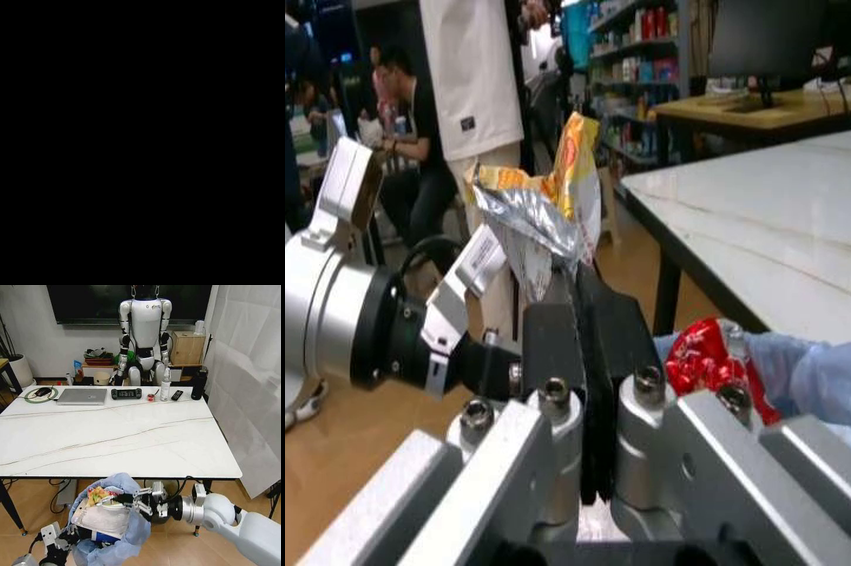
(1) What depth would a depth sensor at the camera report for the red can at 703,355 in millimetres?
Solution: 217 millimeters
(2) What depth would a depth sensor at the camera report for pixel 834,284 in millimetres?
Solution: 405 millimeters
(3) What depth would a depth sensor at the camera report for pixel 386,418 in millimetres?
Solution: 1634 millimeters
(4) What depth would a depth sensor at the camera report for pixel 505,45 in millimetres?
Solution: 1193 millimeters
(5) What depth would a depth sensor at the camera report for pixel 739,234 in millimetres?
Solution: 541 millimeters
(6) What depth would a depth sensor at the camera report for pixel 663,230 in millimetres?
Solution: 652 millimeters
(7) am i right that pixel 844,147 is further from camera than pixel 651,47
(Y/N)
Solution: N
